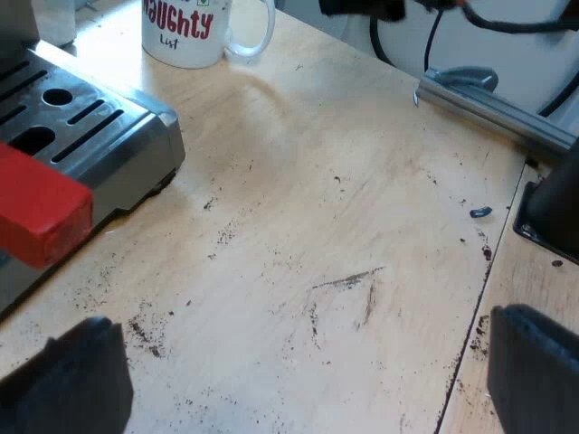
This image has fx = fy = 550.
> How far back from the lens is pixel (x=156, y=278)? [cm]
36 centimeters
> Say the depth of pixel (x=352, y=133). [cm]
52 centimeters
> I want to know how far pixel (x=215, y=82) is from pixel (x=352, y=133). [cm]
14 centimeters
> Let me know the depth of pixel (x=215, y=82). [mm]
517 millimeters
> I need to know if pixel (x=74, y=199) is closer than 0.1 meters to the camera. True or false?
false
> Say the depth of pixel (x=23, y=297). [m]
0.33 meters
